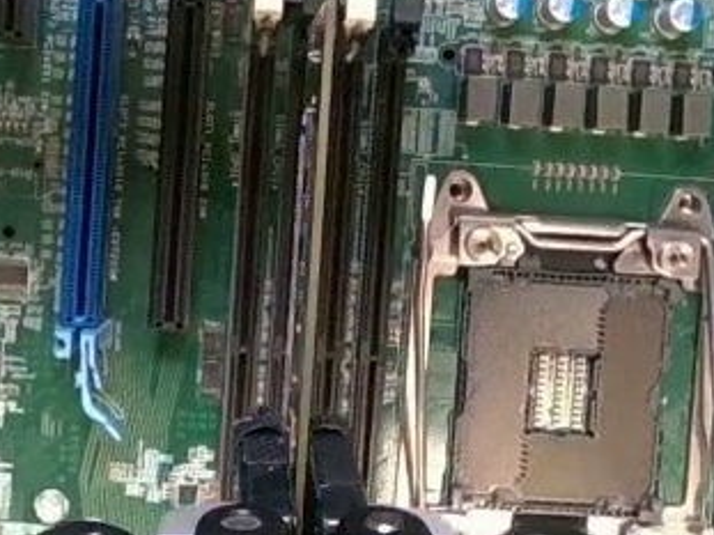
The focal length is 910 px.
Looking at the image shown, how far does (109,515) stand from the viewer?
21.8cm

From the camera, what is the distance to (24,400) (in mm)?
212

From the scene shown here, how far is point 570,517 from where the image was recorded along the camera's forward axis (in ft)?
0.77

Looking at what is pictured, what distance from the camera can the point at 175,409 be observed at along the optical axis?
0.22 m

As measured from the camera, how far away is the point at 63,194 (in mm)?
209

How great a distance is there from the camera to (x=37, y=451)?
0.700 ft

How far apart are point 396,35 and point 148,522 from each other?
0.13 meters

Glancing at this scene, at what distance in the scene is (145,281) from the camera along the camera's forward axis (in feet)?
0.70

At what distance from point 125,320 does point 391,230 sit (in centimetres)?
6.7

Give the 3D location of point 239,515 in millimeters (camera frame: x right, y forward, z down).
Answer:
(-15, 119, 32)

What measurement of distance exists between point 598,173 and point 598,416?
0.194 feet

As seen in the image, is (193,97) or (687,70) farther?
(687,70)

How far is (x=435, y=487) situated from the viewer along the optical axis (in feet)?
0.75

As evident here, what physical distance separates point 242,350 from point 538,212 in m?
0.08

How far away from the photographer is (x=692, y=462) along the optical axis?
23.9 centimetres

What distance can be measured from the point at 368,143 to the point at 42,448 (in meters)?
0.11

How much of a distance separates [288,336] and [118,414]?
1.78 inches

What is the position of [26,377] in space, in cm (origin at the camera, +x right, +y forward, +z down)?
(-7.9, 21.1, 2.7)

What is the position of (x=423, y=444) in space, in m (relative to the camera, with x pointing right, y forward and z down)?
(0.015, 0.221, 0.041)

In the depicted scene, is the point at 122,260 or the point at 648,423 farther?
the point at 648,423
